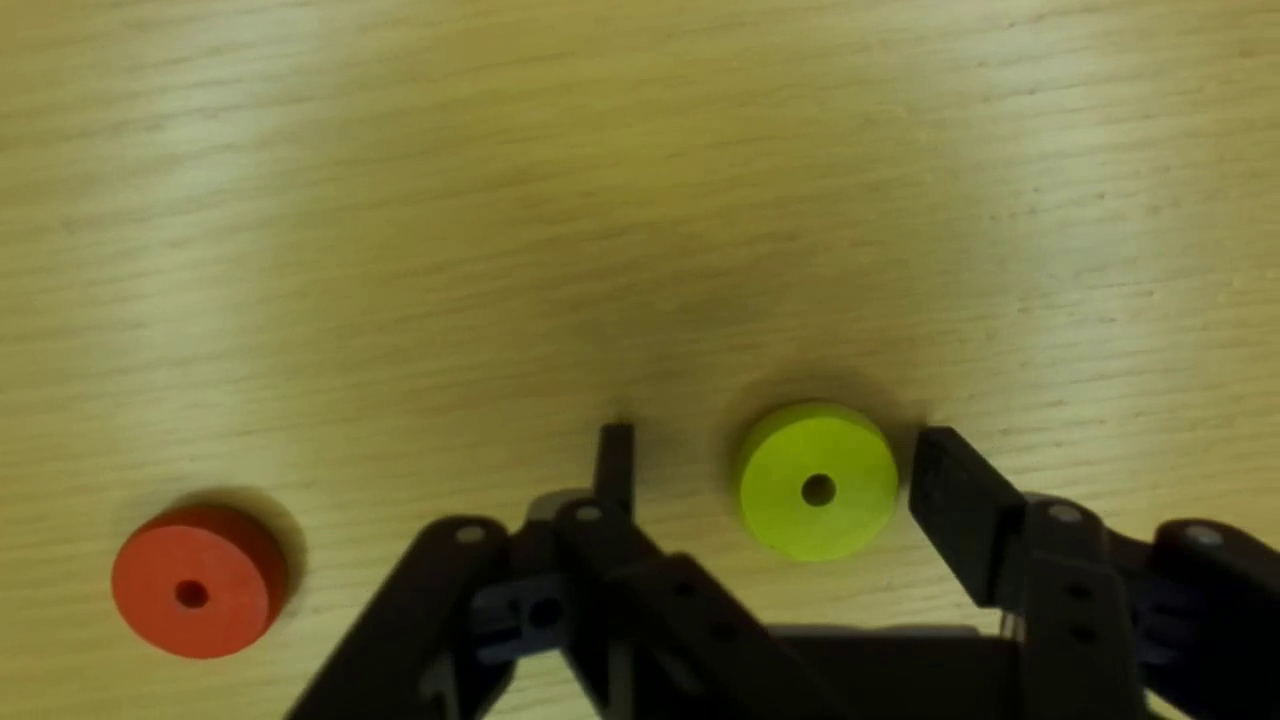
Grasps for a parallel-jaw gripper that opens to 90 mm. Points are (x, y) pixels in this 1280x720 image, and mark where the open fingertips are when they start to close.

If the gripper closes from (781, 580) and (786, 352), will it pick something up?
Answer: Yes

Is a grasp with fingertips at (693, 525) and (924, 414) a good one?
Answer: Yes

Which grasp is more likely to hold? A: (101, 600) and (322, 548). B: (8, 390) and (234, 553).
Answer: A

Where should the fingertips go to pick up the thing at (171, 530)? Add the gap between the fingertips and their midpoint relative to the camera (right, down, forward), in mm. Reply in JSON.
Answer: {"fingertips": [[106, 491], [309, 648]], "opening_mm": 60, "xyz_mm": [-103, 50, 176]}

